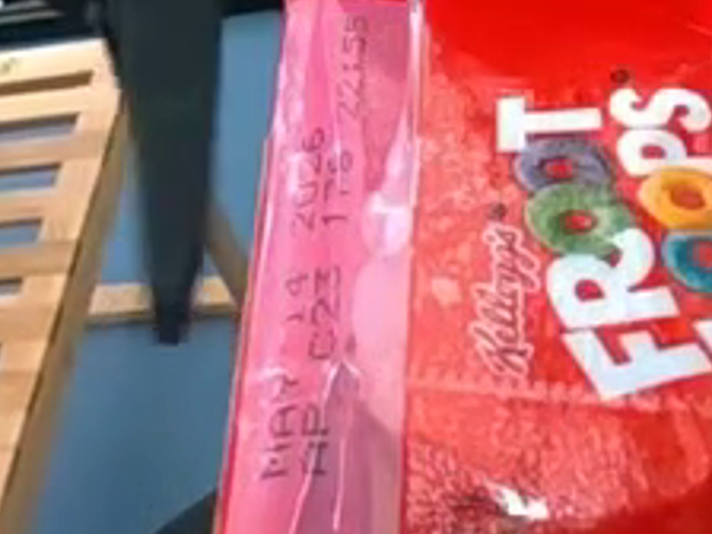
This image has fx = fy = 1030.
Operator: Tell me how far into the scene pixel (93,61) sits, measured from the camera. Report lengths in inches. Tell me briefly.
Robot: 16.6 inches from the camera.
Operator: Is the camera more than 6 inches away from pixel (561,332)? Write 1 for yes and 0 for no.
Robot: 0
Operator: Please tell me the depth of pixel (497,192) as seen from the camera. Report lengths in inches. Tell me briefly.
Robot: Estimated at 3.3 inches.
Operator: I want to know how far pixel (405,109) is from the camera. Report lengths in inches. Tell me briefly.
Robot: About 3.5 inches from the camera.
